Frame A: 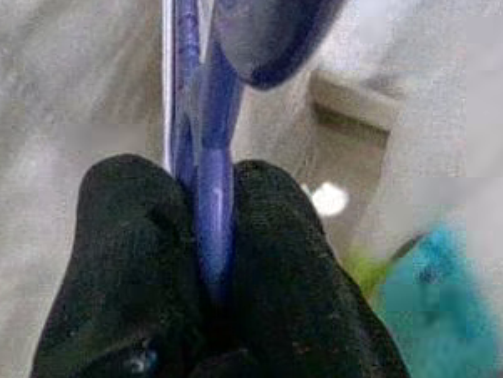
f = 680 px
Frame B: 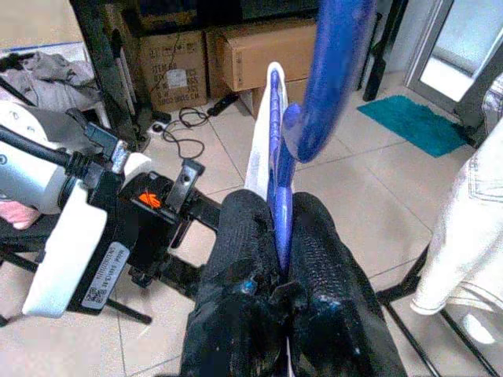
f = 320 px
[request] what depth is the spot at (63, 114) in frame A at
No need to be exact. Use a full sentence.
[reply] The range from the camera to the spot at (63, 114) in frame A is 317 mm.
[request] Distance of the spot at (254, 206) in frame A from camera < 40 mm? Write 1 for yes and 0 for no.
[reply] 0
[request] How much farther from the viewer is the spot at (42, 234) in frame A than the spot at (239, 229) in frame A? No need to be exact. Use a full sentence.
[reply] From the camera, the spot at (42, 234) in frame A is more distant than the spot at (239, 229) in frame A by 247 mm.
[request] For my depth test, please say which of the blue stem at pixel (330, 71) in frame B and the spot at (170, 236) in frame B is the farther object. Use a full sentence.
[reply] Of the two, the blue stem at pixel (330, 71) in frame B and the spot at (170, 236) in frame B, the farther is the spot at (170, 236) in frame B.
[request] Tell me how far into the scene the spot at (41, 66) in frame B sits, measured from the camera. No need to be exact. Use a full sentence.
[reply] The spot at (41, 66) in frame B appears at a camera distance of 1120 mm.
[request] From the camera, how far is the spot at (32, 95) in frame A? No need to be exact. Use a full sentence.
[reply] The camera sees the spot at (32, 95) in frame A at a depth of 297 mm.
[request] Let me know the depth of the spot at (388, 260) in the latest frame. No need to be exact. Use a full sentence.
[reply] The spot at (388, 260) in the latest frame is at a depth of 966 mm.
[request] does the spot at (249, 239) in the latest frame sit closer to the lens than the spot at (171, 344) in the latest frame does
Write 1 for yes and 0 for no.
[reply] 1
